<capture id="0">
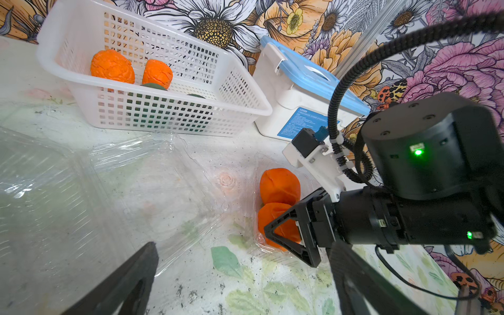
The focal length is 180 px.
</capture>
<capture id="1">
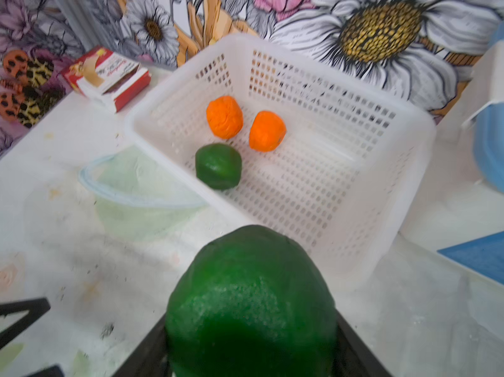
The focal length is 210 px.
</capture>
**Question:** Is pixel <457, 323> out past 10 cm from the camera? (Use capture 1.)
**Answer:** Yes.

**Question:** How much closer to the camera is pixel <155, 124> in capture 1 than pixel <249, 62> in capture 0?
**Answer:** 25.1 cm.

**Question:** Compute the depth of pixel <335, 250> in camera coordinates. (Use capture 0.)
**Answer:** 9.3 cm.

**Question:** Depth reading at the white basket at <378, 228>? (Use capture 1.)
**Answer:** 21.5 cm.

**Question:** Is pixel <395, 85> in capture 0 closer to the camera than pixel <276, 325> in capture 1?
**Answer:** No.

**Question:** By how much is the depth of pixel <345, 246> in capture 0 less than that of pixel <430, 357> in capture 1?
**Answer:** 16.6 cm.

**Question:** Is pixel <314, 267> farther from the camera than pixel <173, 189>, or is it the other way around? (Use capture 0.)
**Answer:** Pixel <173, 189>.

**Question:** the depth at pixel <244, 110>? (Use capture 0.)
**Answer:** 33.0 cm.

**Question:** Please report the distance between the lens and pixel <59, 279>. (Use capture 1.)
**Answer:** 29.4 cm.

